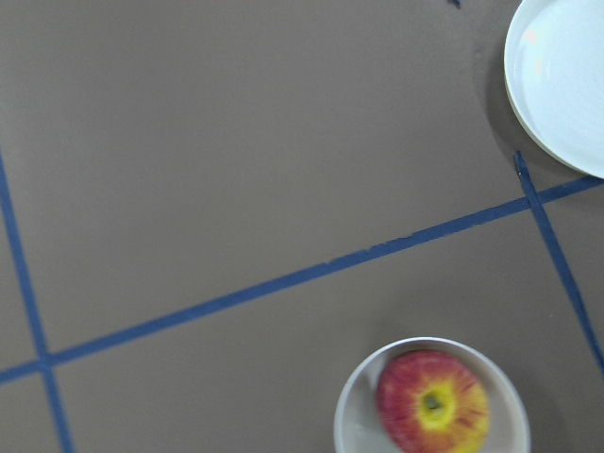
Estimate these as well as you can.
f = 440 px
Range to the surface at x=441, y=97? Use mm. Depth: 353 mm.
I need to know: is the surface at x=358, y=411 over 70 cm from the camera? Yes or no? No
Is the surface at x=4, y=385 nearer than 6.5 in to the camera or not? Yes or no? No
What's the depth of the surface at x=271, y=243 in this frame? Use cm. 34.5 cm from the camera.
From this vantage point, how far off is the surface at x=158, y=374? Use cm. The camera is 33.7 cm from the surface at x=158, y=374.
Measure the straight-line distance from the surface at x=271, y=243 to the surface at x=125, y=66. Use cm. I get 19.6 cm.
